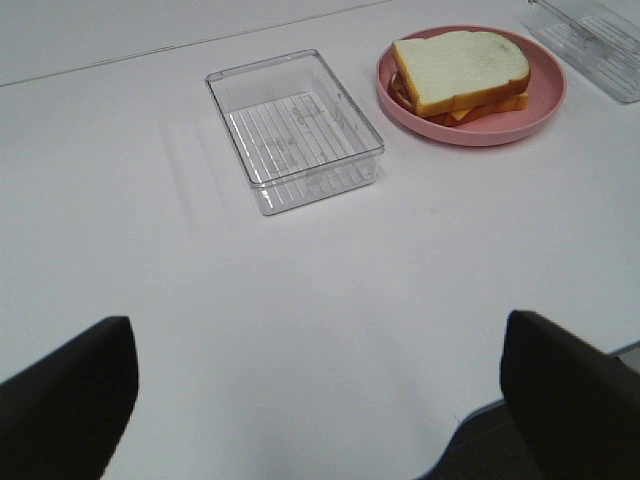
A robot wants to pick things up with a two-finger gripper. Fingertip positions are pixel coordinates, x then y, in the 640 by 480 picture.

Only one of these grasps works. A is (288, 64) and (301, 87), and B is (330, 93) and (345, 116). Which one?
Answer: A

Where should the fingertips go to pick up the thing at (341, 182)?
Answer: [[319, 111], [355, 98]]

